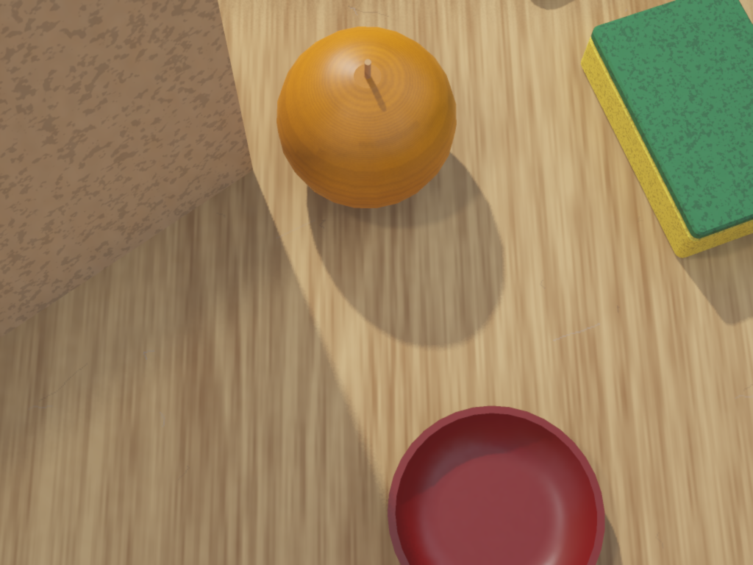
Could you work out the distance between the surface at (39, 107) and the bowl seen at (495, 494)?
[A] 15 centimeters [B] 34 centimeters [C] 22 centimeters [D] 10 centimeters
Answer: C
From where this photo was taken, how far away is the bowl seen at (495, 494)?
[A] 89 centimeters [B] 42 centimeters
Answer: B
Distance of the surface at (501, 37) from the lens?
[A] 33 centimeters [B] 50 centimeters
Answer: B
